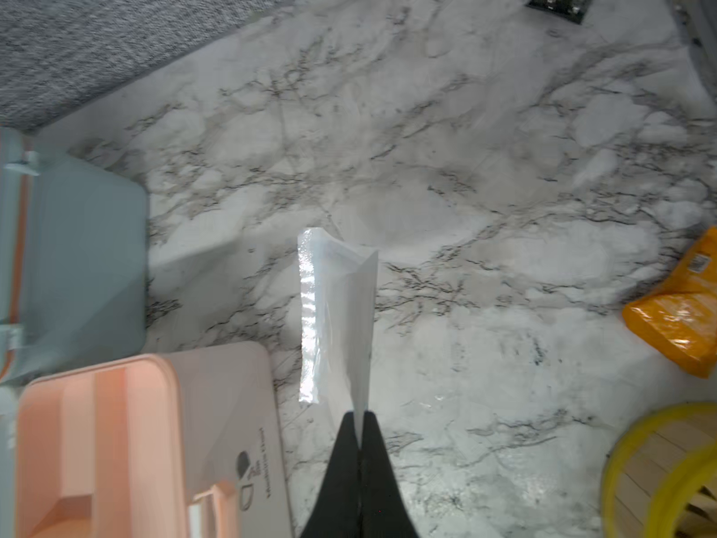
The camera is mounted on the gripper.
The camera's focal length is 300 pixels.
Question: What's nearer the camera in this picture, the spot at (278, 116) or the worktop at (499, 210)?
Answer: The worktop at (499, 210)

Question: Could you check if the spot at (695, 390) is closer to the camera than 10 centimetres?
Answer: No

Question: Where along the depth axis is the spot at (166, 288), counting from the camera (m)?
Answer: 0.383 metres

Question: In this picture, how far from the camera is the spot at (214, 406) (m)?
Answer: 0.240 metres

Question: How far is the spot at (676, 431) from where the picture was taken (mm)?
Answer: 215 millimetres

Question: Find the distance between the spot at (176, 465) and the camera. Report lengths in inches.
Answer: 7.9 inches

